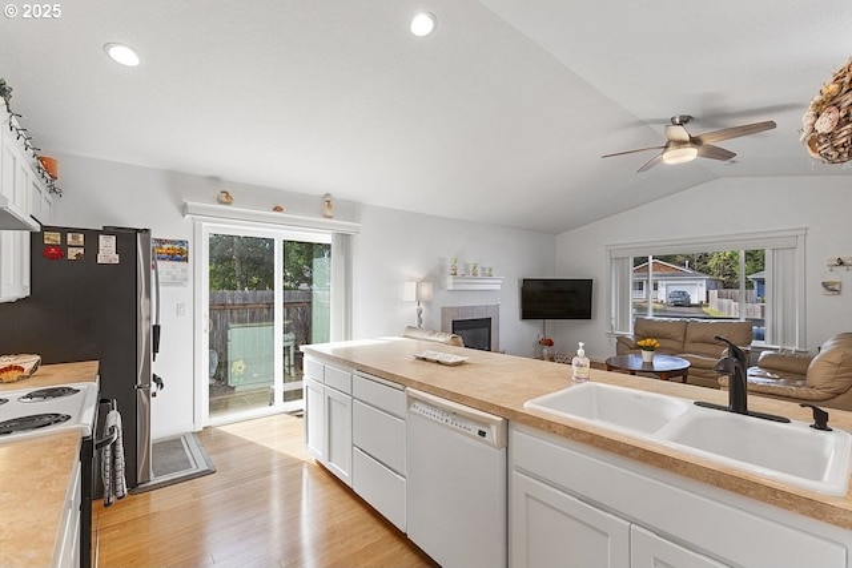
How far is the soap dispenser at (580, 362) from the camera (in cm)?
185.0
